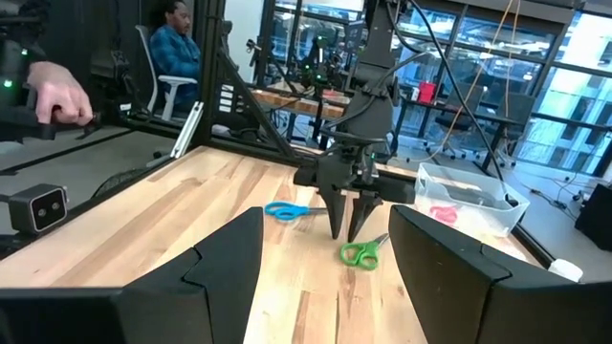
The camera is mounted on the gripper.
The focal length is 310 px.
(1) what's the forward distance to the green scissors at (358, 253) from the fingertips along the tool axis
Answer in metres. A rough figure will do.
Solution: about 0.30 meters
(2) Calculate the tool-frame translation, excluding approach, that aligns the gripper with the green scissors at (358, 253). Answer in metres. A rough figure will do.
Solution: 0.07 meters to the right, then 0.23 meters down
(3) Moving forward 0.8 meters along where it's aimed, does the hand stay short of the blue scissors at (283, 210)?
Solution: no
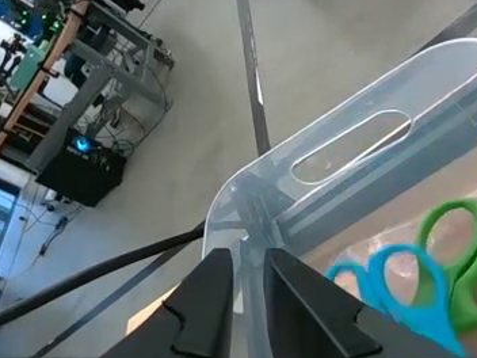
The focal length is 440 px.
(4) what's the forward distance to the blue scissors at (426, 319) from the fingertips along the tool axis
Answer in metres. A rough figure will do.
Solution: about 0.06 meters
(5) Calculate the tool-frame translation, excluding approach, that aligns the gripper with the blue scissors at (426, 319). Answer in metres. A rough figure will do.
Solution: 0.08 meters to the right, then 0.06 meters down
(6) Moving forward 0.04 meters along where it's aimed, does the hand stay short of the green scissors at (468, 271)?
Solution: yes
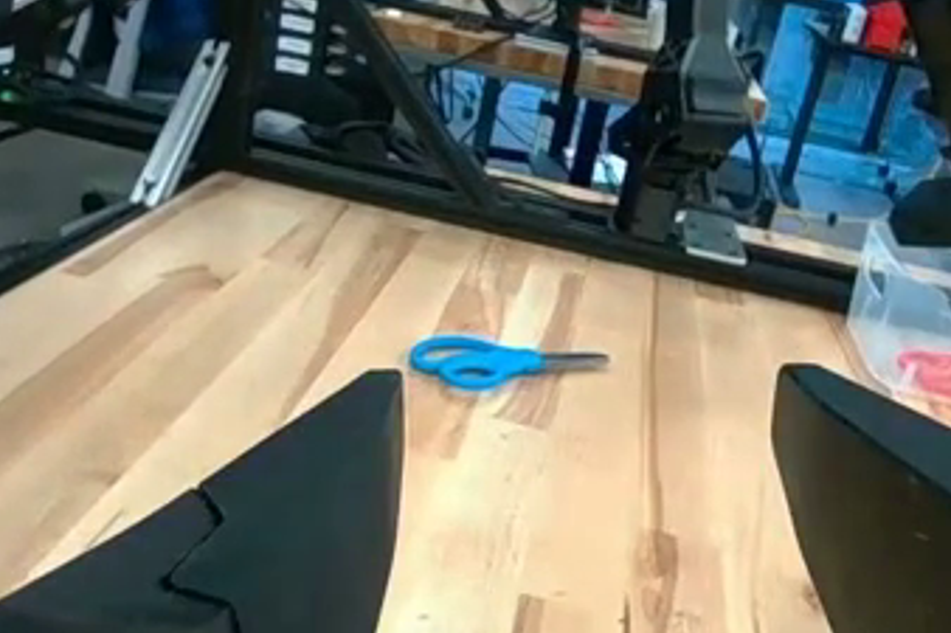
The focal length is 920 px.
(7) what's the forward distance to the blue scissors from the fingertips along the tool axis
Answer in metres. A rough figure will do.
Solution: about 0.39 meters
